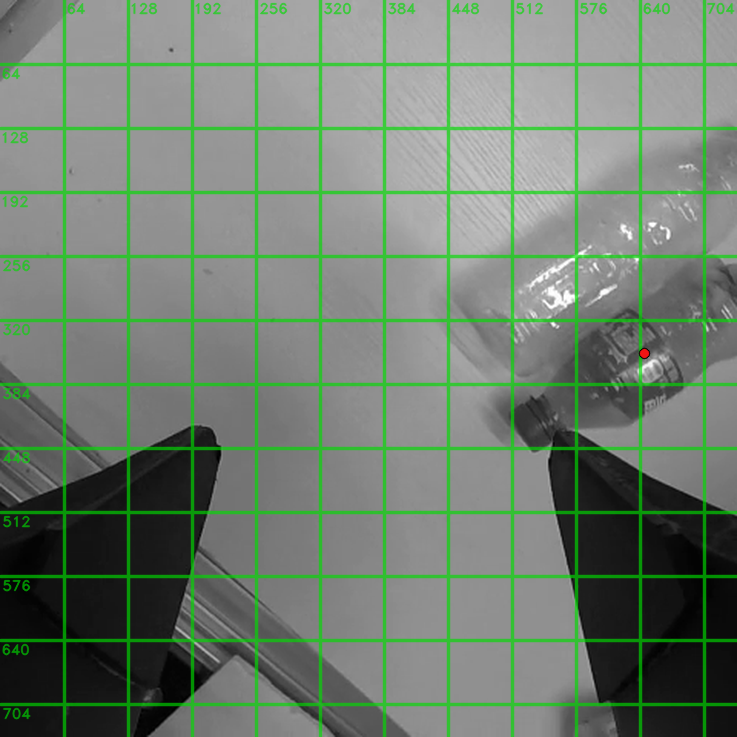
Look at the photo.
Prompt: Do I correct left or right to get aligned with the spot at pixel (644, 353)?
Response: right

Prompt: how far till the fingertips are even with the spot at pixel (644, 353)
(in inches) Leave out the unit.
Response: 5.6

